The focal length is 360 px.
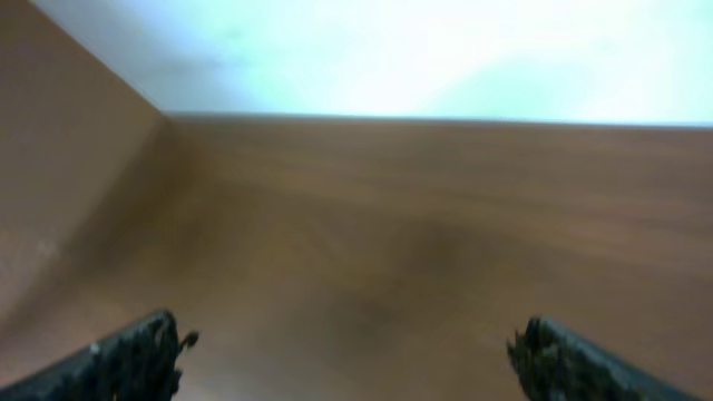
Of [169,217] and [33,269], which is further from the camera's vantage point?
[33,269]

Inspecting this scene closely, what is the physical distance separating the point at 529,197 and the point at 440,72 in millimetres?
171

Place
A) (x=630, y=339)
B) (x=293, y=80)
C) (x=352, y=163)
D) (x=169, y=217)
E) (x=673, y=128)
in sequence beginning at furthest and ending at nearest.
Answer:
(x=169, y=217), (x=293, y=80), (x=352, y=163), (x=673, y=128), (x=630, y=339)

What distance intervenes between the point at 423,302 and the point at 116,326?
1.626 feet

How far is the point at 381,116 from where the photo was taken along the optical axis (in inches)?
21.42

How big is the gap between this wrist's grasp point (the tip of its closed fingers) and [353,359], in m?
0.294

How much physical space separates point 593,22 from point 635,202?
0.530ft

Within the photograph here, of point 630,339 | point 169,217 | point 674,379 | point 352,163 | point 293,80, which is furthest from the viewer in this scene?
point 169,217

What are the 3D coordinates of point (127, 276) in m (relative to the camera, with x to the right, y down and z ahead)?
(-0.395, 0.135, 0.627)

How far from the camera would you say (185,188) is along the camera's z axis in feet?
2.332

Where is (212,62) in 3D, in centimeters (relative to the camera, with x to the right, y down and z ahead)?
(-24.9, -24.1, 63.4)

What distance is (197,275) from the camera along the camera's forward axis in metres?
0.544

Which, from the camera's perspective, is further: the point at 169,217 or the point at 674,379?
the point at 169,217

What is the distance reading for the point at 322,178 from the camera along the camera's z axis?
0.539 m

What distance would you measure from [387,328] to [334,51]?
0.343m

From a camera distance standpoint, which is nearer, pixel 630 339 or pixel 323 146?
pixel 630 339

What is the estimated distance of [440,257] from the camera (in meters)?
0.381

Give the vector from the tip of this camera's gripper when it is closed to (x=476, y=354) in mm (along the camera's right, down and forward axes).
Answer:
(107, 100, 218)

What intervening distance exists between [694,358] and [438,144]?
314 mm

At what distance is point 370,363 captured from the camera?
350mm

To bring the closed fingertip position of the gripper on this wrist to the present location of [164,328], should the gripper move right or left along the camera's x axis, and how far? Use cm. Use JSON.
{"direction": "left", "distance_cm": 4.6}

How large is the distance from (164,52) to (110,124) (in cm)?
29.1

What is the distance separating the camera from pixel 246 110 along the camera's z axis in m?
0.740

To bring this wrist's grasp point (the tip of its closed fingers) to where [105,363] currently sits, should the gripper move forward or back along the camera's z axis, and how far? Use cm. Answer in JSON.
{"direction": "back", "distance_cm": 2.7}

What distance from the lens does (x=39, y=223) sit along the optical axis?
77.2cm

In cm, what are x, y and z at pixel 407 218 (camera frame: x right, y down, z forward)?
(6.4, 2.3, 42.9)

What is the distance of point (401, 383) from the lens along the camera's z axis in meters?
0.327
